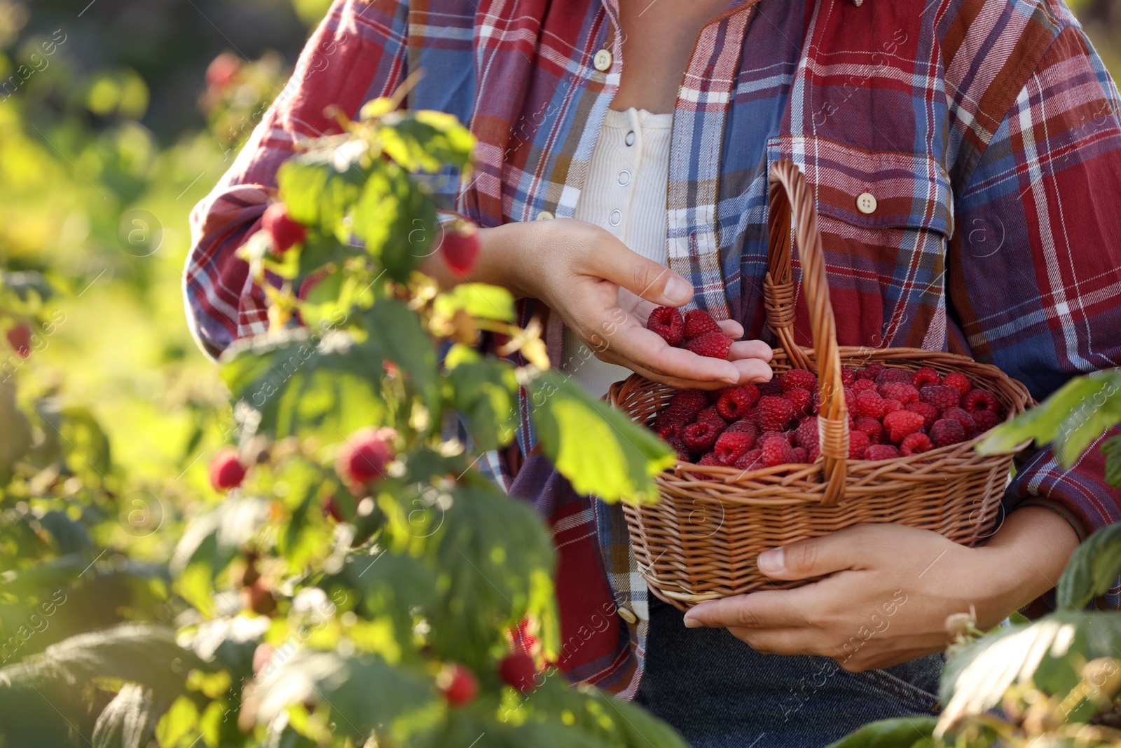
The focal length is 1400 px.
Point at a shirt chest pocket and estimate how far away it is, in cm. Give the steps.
Pixel: (879, 239)
Edge pixels: (843, 145), (915, 347)
Size in pixels = sqrt((915 - 843)^2 + (347 - 145)^2) = 214 px
Physical size: about 15.1 cm
Distance = focal length * physical size / size in pixels = 1400 * 15.1 / 214 = 98.8 cm
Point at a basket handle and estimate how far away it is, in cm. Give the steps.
Pixel: (821, 310)
Edge pixels: (777, 162), (838, 499)
Size in pixels = sqrt((838 - 777)^2 + (499 - 162)^2) = 342 px
Physical size: about 20.1 cm
Distance = focal length * physical size / size in pixels = 1400 * 20.1 / 342 = 82.3 cm
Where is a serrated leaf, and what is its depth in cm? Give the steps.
Pixel: (595, 442)
Edge pixels: (527, 387), (657, 491)
Size in pixels = sqrt((657 - 527)^2 + (491 - 387)^2) = 166 px
Physical size: about 7.3 cm
Distance = focal length * physical size / size in pixels = 1400 * 7.3 / 166 = 61.6 cm
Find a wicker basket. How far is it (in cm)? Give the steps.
Pixel: (827, 488)
Edge pixels: (655, 592), (920, 350)
Size in pixels = sqrt((920 - 655)^2 + (592 - 350)^2) = 359 px
Physical size: about 21.9 cm
Distance = focal length * physical size / size in pixels = 1400 * 21.9 / 359 = 85.4 cm
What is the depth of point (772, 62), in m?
1.006
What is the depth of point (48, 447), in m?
0.794
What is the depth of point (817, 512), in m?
0.845
